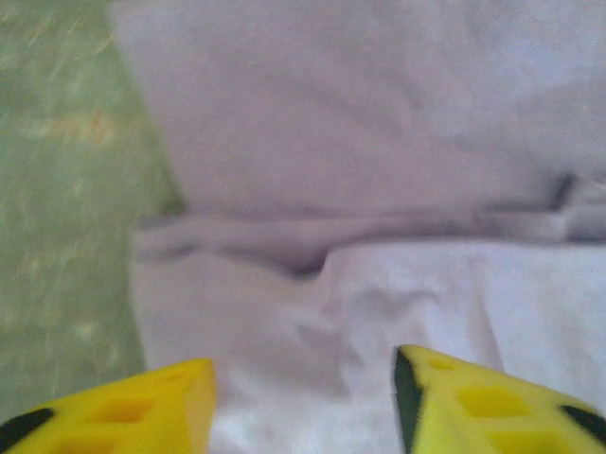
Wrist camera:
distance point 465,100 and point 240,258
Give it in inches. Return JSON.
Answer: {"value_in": 4.4}
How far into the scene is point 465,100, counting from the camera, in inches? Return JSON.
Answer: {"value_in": 5.9}
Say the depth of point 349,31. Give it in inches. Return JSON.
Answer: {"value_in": 5.4}
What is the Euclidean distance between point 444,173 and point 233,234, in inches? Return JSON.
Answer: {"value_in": 3.6}
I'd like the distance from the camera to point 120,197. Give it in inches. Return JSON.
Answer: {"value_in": 5.7}
